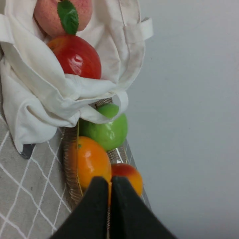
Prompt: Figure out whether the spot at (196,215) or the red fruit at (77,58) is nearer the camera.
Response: the red fruit at (77,58)

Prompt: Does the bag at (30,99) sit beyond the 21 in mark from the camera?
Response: no

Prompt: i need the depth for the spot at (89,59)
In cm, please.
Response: 35.6 cm

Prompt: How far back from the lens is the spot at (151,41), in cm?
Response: 59.1 cm

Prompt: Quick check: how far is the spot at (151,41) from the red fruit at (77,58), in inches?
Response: 11.1 in

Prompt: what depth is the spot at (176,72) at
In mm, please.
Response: 627 mm

